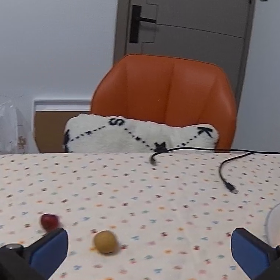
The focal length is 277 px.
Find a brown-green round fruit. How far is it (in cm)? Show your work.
Location: (105, 241)
Endpoints: (94, 246), (117, 239)
Apparent span = √((117 − 94)² + (246 − 239)²) = 24 px
True span ≈ 2.7 cm
Depth = focal length × true span ÷ apparent span = 277 × 2.7 ÷ 24 = 31.2 cm
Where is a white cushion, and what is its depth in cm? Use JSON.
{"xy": [139, 137], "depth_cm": 81.8}
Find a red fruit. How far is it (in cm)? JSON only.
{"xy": [49, 221], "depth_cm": 31.2}
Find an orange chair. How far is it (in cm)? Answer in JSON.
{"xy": [165, 96], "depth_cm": 91.1}
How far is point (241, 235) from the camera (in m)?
0.128
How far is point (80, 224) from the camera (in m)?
0.341
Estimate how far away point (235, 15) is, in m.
1.537
